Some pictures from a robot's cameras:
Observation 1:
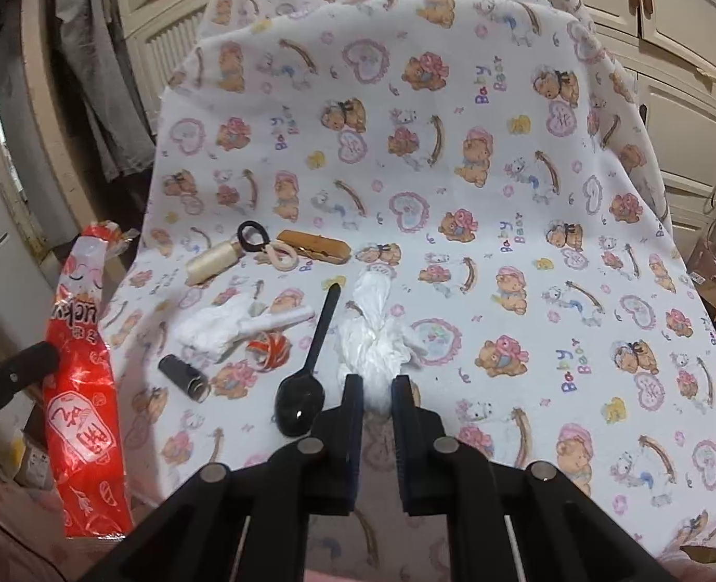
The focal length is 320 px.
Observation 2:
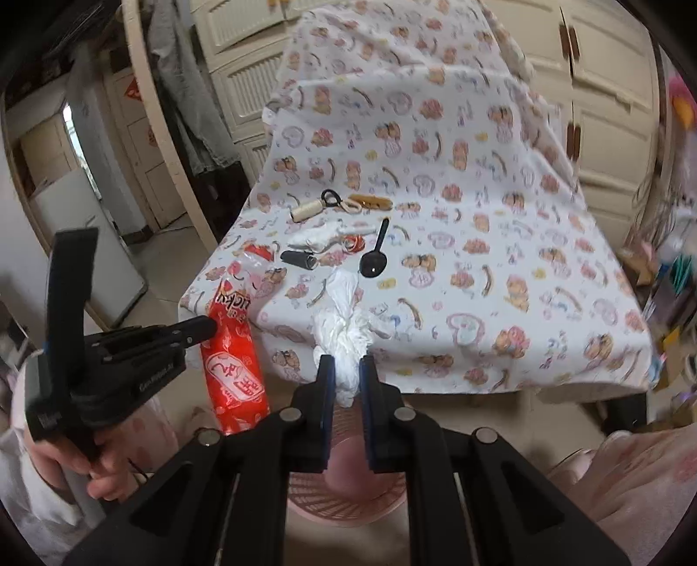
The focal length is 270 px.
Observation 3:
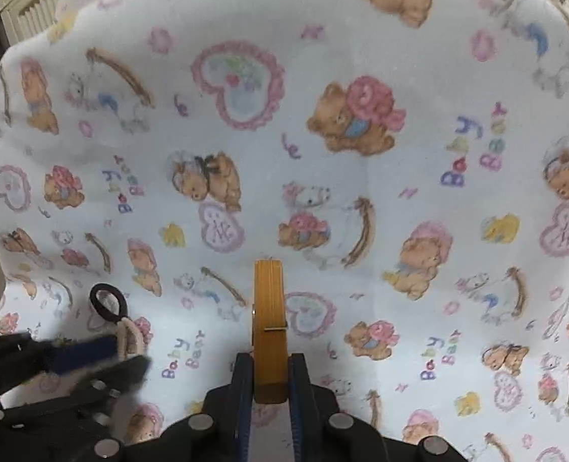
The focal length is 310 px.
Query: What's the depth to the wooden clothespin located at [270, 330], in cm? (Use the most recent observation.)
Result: ~11.9 centimetres
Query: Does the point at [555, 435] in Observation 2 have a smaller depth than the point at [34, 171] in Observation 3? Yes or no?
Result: no
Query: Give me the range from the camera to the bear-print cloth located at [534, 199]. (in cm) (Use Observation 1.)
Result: ~22.5 centimetres
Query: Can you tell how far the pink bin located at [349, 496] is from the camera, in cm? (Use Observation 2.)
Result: ~43.2 centimetres
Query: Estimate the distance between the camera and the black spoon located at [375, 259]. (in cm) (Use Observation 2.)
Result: ~28.5 centimetres
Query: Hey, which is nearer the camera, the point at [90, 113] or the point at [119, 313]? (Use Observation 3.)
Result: the point at [90, 113]
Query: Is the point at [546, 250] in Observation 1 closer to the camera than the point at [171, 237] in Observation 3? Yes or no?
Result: no
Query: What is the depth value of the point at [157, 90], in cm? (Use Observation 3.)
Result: ~10.7 centimetres
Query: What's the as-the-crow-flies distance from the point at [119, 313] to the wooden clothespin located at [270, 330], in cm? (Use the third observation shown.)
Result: ~14.6 centimetres
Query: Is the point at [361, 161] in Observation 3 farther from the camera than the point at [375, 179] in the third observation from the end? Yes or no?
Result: no
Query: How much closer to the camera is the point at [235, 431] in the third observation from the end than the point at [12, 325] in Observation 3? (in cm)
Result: 4.5 centimetres
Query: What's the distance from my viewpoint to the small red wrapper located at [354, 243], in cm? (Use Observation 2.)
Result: ~30.5 centimetres
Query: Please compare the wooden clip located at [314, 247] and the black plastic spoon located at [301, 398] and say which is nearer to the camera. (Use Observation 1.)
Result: the black plastic spoon
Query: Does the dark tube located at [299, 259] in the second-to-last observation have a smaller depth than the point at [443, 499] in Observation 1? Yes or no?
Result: no
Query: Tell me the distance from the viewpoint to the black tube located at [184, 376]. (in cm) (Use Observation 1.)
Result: ~18.0 centimetres
